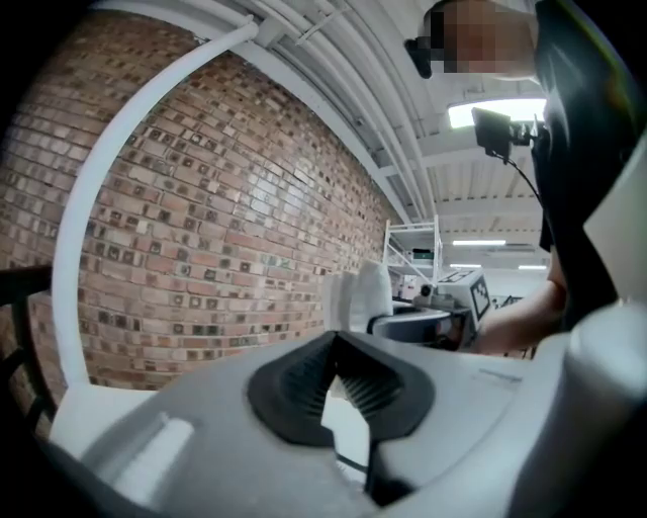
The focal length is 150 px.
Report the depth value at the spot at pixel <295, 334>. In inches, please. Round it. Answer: About 35 in.
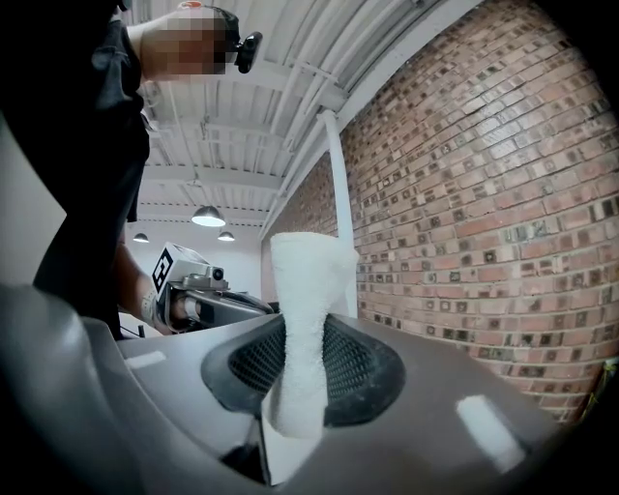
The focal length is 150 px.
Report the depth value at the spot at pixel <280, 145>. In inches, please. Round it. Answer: About 72 in.
